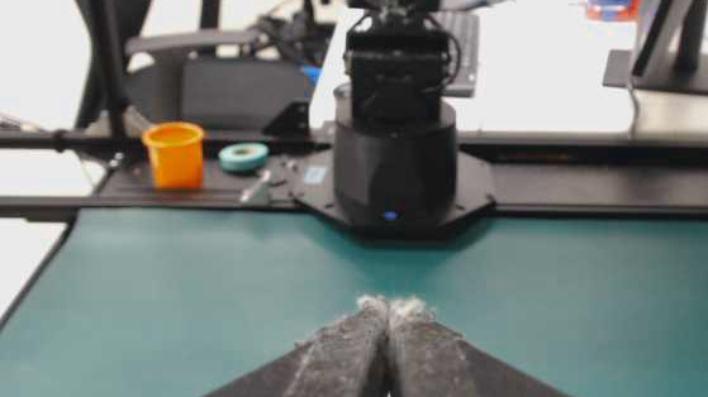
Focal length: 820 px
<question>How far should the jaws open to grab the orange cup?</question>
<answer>That'd be about 57 mm.</answer>
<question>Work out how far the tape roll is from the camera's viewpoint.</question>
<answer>That's 922 mm.</answer>
